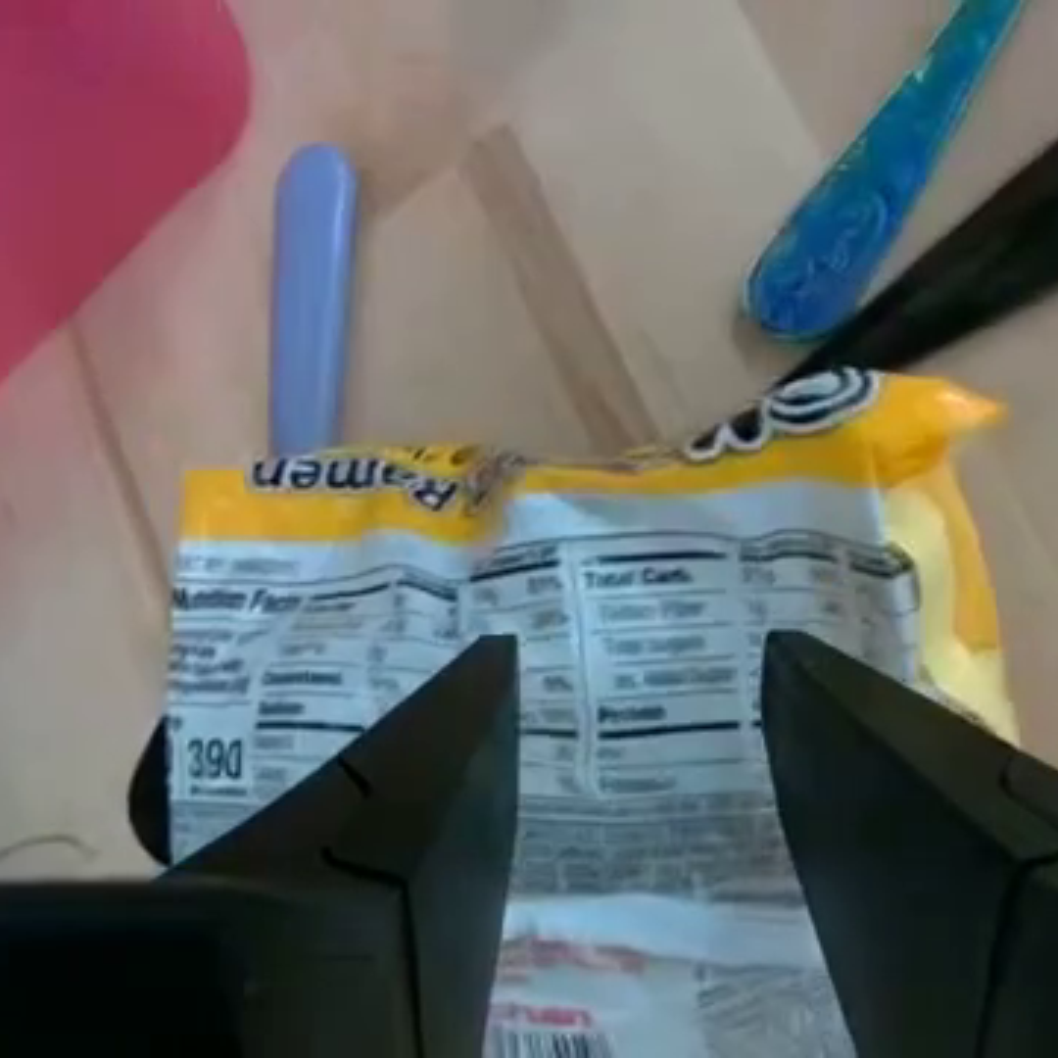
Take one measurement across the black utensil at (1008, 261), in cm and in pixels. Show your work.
Real size ≈ 1.7 cm
Edge pixels: (970, 214), (1040, 301)
Size in the image = √((1040 - 970)² + (301 - 214)²) = 112 px
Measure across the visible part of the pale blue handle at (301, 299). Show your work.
Real size ≈ 1.7 cm
Edge pixels: (272, 298), (351, 302)
Size in the image = √((351 - 272)² + (302 - 298)²) = 79 px
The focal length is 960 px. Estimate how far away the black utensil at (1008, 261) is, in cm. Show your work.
Depth = focal length · real size / size in the image = 960 · 1.7 / 112 = 14.6 cm
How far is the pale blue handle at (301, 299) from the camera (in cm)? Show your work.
Depth = focal length · real size / size in the image = 960 · 1.7 / 79 = 20.7 cm
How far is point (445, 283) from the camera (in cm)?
19.7
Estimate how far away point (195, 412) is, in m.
0.23
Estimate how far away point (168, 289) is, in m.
0.24
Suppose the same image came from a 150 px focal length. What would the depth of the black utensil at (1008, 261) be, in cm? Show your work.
Depth = focal length · real size / size in the image = 150 · 1.7 / 112 = 2.3 cm
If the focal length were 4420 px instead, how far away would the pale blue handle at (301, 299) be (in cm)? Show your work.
Depth = focal length · real size / size in the image = 4420 · 1.7 / 79 = 95.1 cm
